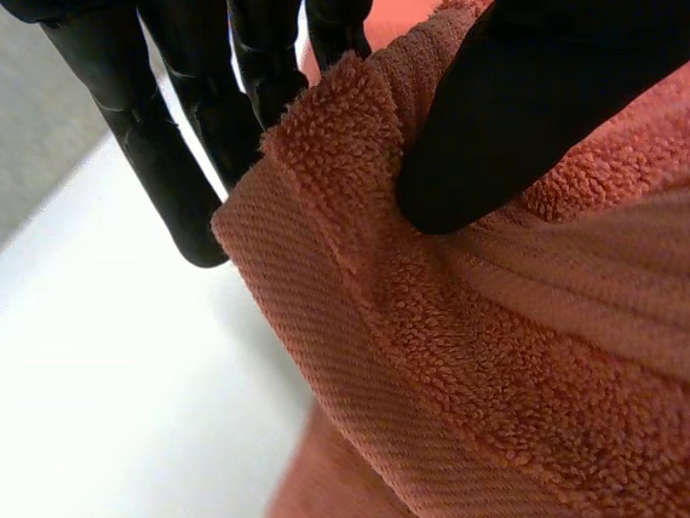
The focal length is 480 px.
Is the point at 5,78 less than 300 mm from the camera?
Nope.
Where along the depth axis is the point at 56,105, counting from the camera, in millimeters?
509
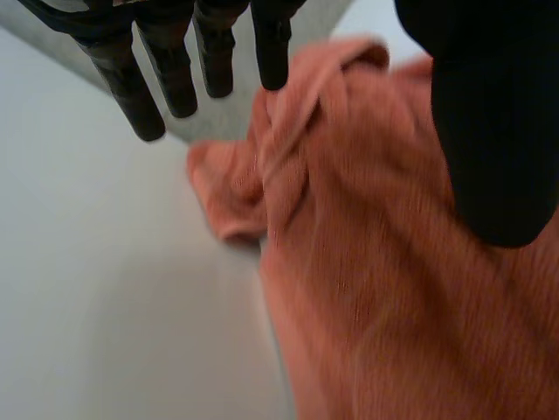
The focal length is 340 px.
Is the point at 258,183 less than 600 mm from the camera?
Yep.
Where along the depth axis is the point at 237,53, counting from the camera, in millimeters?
501
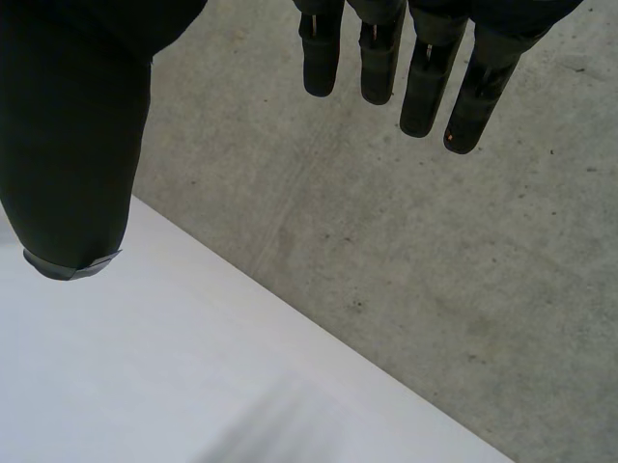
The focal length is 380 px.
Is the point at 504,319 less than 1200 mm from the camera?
Yep.
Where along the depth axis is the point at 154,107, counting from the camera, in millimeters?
830
